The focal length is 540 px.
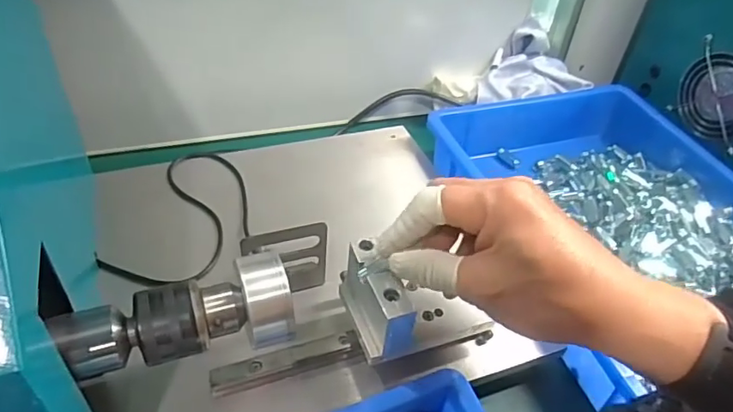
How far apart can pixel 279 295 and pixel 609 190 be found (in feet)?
1.136

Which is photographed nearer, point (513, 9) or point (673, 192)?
point (673, 192)

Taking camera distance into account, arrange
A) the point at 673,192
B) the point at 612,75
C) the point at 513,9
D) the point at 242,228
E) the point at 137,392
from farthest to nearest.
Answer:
the point at 612,75 > the point at 513,9 > the point at 673,192 > the point at 242,228 > the point at 137,392

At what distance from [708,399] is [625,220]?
24.8cm

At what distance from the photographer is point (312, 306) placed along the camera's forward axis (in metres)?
0.387

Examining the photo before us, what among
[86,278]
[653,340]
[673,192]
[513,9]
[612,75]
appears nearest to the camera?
[653,340]

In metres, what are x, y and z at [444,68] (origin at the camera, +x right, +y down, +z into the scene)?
(0.088, -0.156, 0.610)

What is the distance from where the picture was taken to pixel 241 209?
18.28 inches

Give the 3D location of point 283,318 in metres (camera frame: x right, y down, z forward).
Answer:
(-0.045, 0.061, 0.296)

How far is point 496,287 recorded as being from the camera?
27.6 cm

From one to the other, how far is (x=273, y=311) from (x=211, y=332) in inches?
1.44

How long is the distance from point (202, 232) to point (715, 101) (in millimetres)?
510

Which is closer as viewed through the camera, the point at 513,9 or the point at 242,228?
the point at 242,228

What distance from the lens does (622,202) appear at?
0.487 meters

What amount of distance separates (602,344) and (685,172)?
1.107 ft

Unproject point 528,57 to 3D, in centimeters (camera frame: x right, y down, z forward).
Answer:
(18.4, -16.8, 61.3)

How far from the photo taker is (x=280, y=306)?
0.293 m

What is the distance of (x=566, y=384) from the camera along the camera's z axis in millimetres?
400

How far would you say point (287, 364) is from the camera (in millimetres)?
352

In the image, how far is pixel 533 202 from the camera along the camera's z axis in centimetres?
27.9

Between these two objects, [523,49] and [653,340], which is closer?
[653,340]

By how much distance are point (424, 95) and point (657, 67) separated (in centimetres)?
26.1

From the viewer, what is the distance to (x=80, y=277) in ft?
1.274
